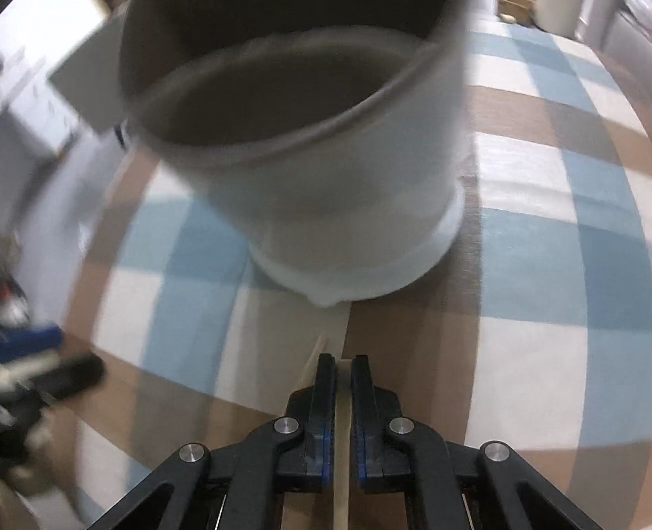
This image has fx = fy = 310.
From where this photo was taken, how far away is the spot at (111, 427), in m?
0.152 meters.

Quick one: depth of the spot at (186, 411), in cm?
14.7 centimeters.

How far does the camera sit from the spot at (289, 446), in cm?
7.0 centimeters.

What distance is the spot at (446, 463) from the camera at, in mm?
57 millimeters.

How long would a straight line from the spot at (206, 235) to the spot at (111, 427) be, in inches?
6.0 inches.

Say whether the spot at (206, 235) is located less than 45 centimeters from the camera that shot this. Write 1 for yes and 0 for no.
1

